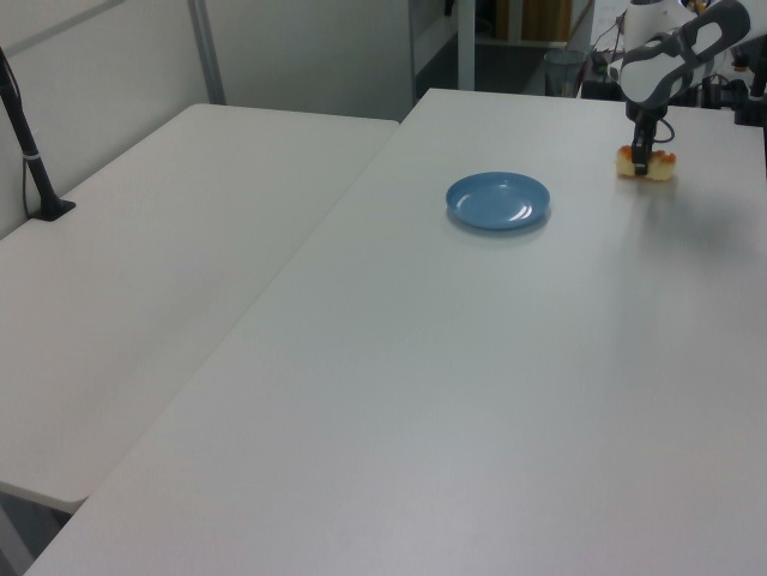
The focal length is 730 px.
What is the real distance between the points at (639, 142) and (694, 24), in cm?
33.3
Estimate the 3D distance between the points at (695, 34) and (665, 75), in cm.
8.4
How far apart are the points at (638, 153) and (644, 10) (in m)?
0.27
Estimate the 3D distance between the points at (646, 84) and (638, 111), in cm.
19.2
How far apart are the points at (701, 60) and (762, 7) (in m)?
0.11
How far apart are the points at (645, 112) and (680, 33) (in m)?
0.27
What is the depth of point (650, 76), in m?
1.15
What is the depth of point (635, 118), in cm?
136.0
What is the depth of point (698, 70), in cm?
117.4
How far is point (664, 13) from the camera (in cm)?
119.8
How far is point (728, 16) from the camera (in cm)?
100.9
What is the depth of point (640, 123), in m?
1.36
